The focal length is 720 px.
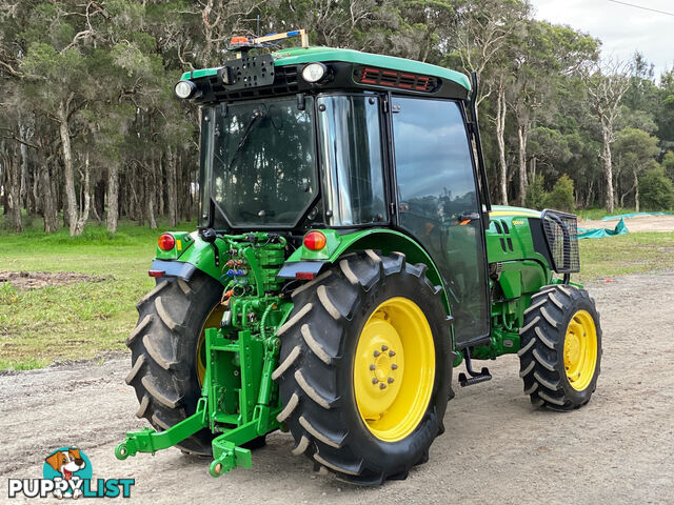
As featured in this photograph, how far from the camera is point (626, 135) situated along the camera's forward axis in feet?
211

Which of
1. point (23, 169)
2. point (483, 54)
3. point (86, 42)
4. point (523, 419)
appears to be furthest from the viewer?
point (23, 169)

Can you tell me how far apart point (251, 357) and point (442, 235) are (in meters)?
1.80

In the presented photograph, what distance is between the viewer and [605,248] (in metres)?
23.9

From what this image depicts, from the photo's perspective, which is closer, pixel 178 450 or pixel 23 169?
pixel 178 450

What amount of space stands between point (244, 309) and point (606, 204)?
2964 inches

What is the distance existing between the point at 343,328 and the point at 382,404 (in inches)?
31.8

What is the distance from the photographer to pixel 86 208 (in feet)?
110

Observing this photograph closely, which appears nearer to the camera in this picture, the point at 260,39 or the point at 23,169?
the point at 260,39

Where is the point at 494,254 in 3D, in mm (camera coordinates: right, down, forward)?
(1387, 14, 6352)

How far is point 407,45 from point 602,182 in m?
43.6

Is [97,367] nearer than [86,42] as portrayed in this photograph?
Yes

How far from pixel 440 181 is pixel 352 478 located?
2.29 m

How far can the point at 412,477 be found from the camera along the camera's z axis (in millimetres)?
4691

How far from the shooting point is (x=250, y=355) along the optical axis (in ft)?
14.6

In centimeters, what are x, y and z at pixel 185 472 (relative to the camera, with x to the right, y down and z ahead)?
(-102, 149, 487)

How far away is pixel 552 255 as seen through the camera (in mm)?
7180

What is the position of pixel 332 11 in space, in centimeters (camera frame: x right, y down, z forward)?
(-26, -1313, 3916)

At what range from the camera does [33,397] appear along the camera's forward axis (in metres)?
6.80

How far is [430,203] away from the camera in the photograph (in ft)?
17.4

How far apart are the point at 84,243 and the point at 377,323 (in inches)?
1085

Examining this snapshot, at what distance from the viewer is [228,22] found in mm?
35875

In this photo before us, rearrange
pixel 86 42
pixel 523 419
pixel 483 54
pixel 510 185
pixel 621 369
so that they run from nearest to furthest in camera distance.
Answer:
pixel 523 419 → pixel 621 369 → pixel 86 42 → pixel 483 54 → pixel 510 185
